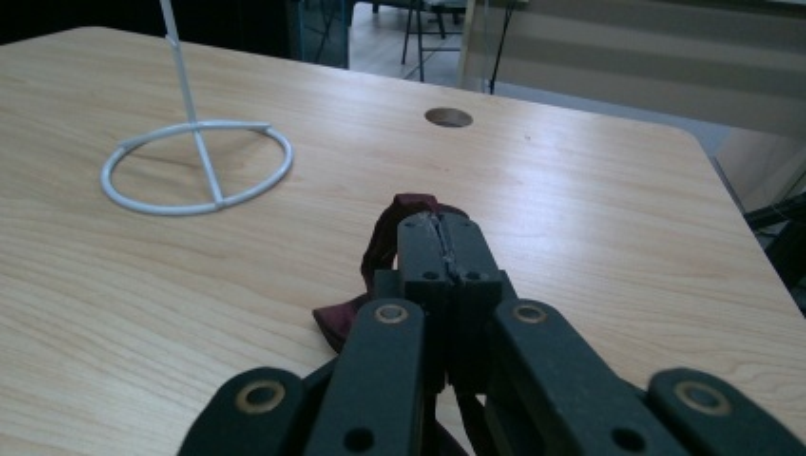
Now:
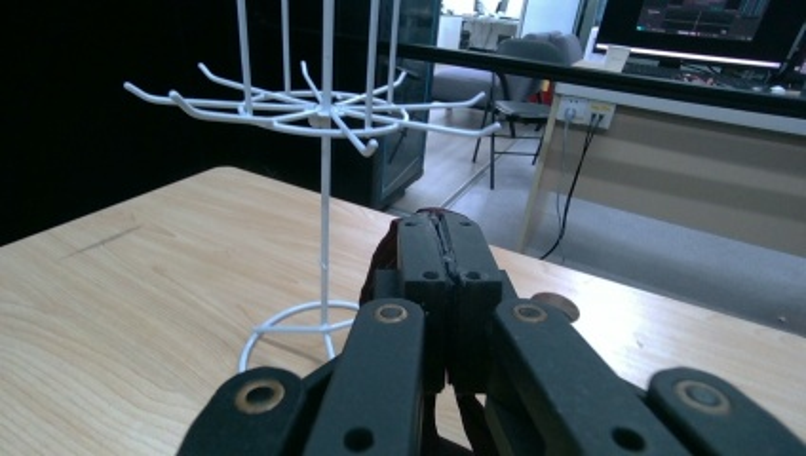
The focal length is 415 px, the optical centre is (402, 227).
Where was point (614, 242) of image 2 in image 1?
hidden
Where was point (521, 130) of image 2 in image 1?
[450, 24]
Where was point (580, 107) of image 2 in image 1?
out of view
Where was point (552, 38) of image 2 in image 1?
out of view
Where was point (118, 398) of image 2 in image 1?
out of view
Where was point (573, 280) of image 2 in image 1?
[470, 98]
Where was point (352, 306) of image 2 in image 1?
[235, 124]
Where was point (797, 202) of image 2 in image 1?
[697, 66]
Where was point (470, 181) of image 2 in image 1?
hidden
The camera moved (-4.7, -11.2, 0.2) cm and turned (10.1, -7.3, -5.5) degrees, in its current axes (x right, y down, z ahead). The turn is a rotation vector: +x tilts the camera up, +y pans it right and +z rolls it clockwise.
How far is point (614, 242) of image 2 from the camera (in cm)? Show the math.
Same point in image 1: hidden, so can't triangulate
Depth: about 192.7 cm
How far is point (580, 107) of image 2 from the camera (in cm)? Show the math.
Same point in image 1: out of view, so can't triangulate
Depth: about 132.8 cm
